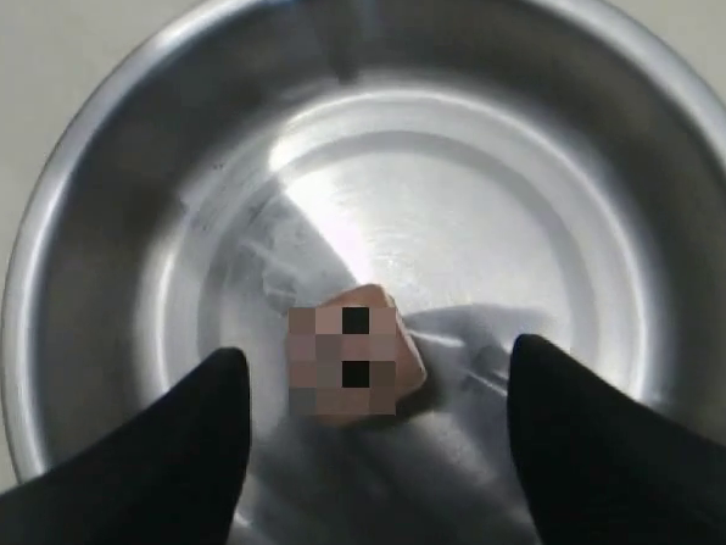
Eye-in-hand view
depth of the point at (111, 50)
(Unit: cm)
19.6 centimetres
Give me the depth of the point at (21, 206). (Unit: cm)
19.4 centimetres
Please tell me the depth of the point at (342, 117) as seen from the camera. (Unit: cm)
18.2 centimetres
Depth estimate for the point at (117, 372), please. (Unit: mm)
171 millimetres
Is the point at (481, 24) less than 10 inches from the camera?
Yes
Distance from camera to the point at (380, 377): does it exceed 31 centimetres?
No
